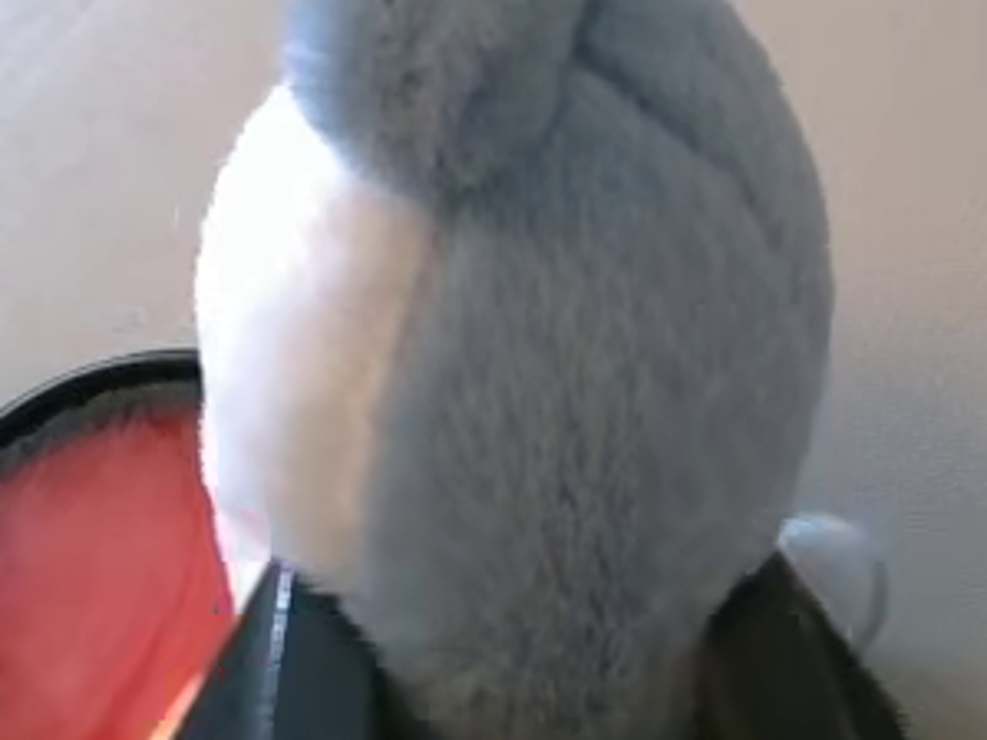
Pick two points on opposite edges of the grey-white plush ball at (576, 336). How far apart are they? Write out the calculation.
Actual size ≈ 5.2 cm
Edge pixels: (202, 237), (818, 401)
Size in pixels = √((818 − 202)² + (401 − 237)²) = 637 px
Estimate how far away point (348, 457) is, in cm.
9.6
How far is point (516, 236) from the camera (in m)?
0.092
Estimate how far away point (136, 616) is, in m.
0.197
